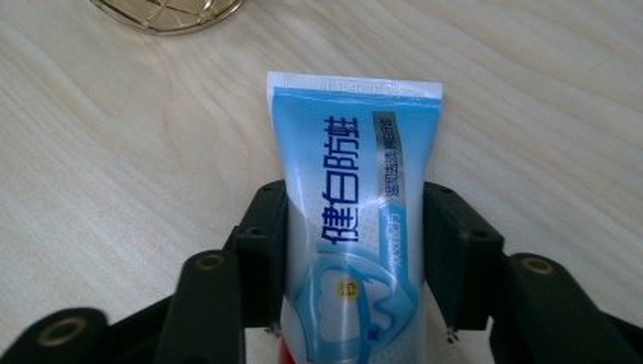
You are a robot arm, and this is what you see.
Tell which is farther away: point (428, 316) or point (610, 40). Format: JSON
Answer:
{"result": "point (610, 40)"}
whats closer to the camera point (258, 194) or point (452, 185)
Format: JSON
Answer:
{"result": "point (258, 194)"}
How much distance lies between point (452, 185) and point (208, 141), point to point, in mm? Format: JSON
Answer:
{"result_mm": 88}
